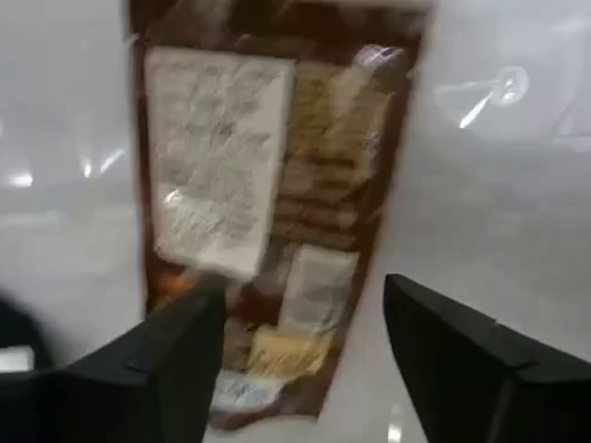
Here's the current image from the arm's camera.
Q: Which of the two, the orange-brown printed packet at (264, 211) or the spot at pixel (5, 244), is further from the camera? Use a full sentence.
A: In this photo, of the orange-brown printed packet at (264, 211) and the spot at pixel (5, 244), the more distant one is the spot at pixel (5, 244).
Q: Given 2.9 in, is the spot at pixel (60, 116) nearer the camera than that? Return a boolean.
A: false
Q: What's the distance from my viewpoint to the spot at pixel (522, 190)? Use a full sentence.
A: Along the camera's viewing axis, the spot at pixel (522, 190) is 119 mm out.
